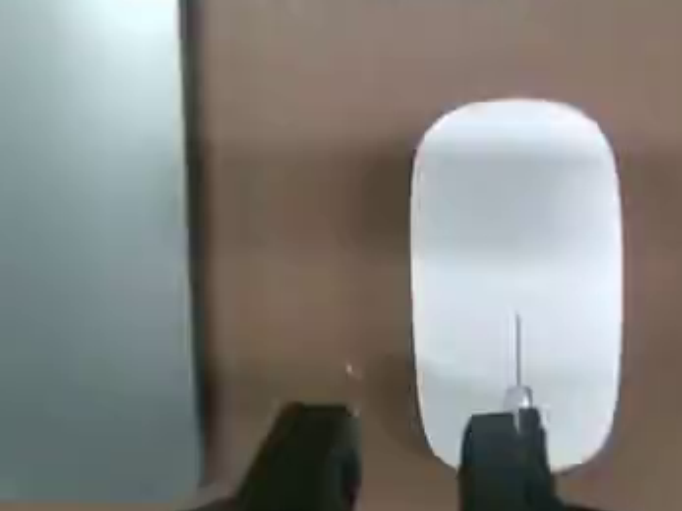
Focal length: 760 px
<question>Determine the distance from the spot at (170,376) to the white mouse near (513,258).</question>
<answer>108 mm</answer>
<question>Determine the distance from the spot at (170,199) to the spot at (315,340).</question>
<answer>60 mm</answer>
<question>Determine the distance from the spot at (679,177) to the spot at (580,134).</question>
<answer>34 mm</answer>
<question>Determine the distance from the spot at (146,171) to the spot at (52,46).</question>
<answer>42 mm</answer>
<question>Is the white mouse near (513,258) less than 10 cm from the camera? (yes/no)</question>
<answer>no</answer>
